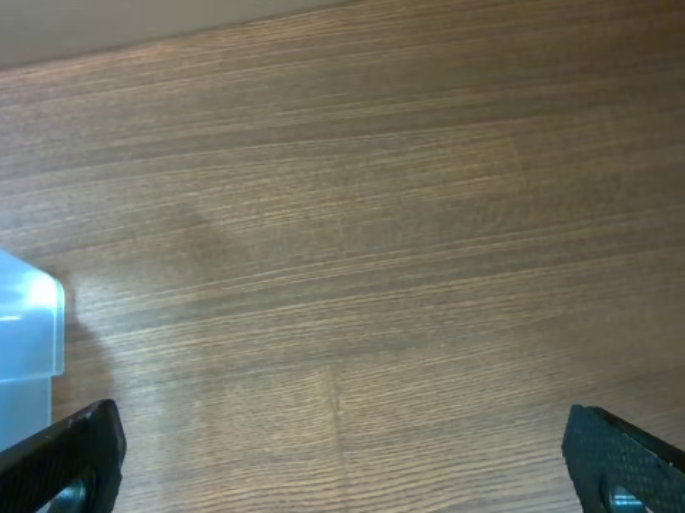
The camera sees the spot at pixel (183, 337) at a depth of 0.320m.
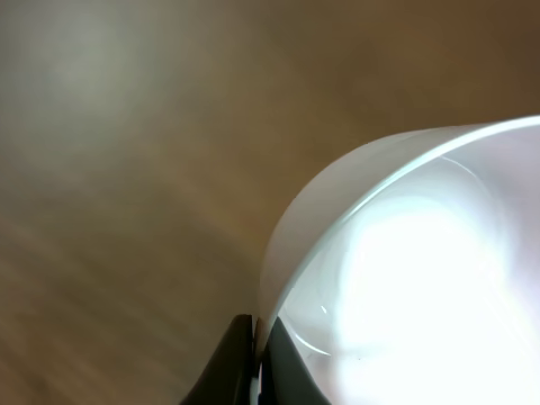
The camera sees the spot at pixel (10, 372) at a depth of 0.222m.
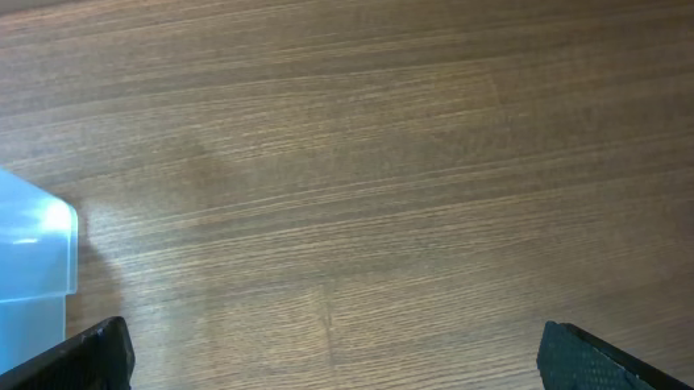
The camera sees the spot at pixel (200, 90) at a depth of 0.352m.
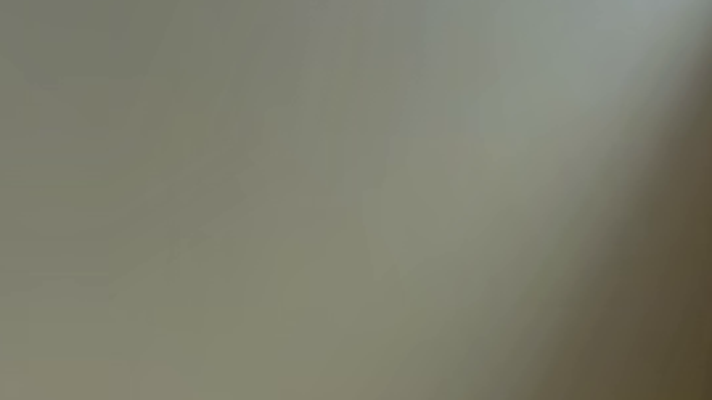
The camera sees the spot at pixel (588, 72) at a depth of 0.725m.
